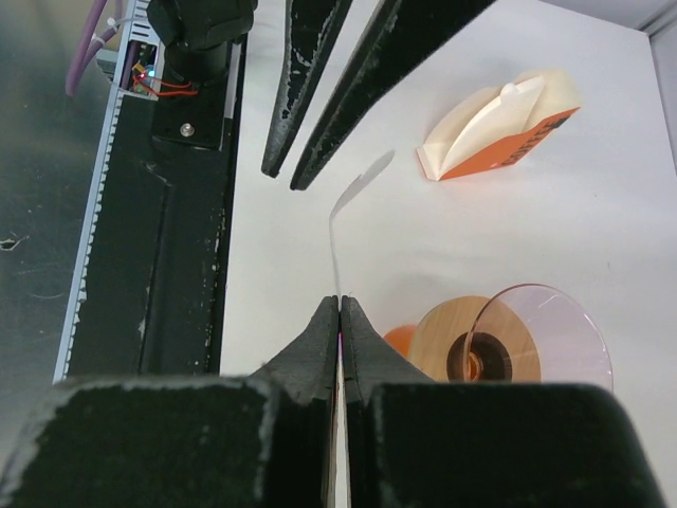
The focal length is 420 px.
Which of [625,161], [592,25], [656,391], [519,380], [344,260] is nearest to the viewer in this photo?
[519,380]

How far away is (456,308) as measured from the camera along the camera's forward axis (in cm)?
34.2

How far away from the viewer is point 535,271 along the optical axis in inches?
21.58

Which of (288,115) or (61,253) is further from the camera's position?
(61,253)

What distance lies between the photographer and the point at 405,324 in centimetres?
47.6

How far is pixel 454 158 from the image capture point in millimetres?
514

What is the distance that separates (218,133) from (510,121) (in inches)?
13.58

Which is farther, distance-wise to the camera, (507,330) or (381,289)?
(381,289)

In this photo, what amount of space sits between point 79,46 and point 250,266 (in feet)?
0.93

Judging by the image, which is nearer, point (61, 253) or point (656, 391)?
point (61, 253)

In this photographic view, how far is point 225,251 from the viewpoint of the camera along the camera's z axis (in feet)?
1.46

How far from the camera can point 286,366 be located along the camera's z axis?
3.30 inches

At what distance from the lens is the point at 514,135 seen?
479 millimetres

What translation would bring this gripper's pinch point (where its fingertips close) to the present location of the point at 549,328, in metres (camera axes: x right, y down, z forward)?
(0.164, 0.040, 0.174)

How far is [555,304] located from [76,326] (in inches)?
16.20

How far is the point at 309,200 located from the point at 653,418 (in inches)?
21.06

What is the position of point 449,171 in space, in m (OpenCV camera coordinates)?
(0.134, -0.107, 0.523)

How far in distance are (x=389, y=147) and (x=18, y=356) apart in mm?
448

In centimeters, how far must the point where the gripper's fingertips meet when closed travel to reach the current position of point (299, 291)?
30.7

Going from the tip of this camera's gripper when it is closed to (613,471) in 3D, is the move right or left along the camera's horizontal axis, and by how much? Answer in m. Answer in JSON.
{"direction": "right", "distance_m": 0.021}

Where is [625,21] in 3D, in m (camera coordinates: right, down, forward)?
(0.520, -0.432, 0.753)

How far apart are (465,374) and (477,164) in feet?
1.00

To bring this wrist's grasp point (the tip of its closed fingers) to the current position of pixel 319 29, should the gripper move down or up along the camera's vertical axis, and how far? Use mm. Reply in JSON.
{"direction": "up", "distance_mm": 68}

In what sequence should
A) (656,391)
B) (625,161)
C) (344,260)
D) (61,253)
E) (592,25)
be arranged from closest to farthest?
(61,253) → (344,260) → (656,391) → (625,161) → (592,25)

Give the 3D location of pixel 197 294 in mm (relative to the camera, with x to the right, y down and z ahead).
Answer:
(-148, 39, 418)

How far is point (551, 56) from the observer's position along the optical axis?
0.66m

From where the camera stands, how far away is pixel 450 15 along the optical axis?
0.08 m
